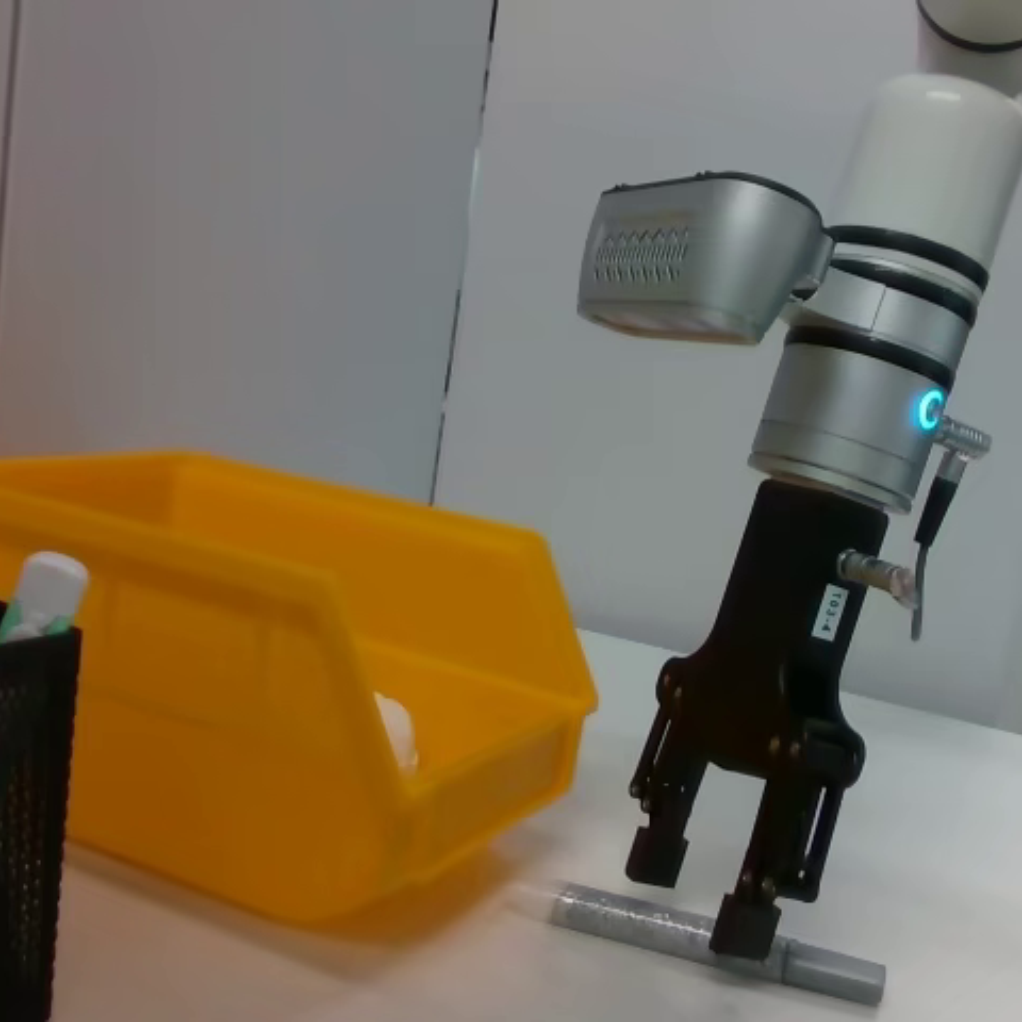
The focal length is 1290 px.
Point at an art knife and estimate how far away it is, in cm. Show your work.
Location: (833, 974)
Opposite edges: (514, 892), (885, 987)
Size in the image = √((885 − 514)² + (987 − 892)²) = 383 px
Actual size ≈ 13.2 cm
Depth = focal length × actual size / size in the image = 1290 × 13.2 / 383 = 44.5 cm
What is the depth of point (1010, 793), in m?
0.665
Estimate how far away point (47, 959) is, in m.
0.346
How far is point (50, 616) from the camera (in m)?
0.324
